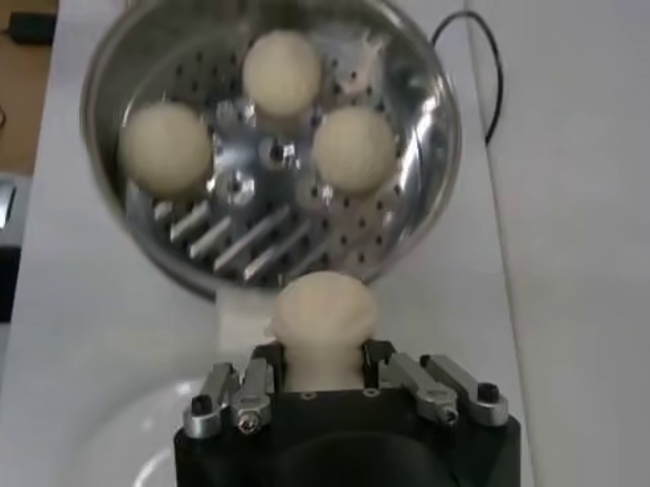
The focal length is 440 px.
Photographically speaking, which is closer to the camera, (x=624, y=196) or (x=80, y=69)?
(x=80, y=69)

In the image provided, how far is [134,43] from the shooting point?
356 millimetres

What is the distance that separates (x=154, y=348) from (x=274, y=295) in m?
0.232

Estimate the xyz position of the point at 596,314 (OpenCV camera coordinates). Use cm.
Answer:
(36.3, 9.5, 59.8)

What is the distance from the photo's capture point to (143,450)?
1.433ft

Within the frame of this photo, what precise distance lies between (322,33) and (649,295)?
0.565m

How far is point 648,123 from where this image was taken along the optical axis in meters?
0.711

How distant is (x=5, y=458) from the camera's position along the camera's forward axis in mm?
416

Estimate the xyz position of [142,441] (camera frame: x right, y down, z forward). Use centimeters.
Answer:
(-19.0, 20.6, 43.7)

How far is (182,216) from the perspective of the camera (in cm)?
37.7

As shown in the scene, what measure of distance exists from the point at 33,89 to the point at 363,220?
4.543 feet

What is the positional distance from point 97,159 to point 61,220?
0.242 meters

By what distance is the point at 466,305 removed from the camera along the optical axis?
0.569m

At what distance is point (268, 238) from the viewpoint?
1.270ft

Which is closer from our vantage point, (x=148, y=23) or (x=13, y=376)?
(x=148, y=23)

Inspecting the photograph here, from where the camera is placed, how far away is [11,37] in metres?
1.340

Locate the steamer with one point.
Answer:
[430,134]

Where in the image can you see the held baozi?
[325,318]

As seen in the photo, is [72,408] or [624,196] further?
[624,196]
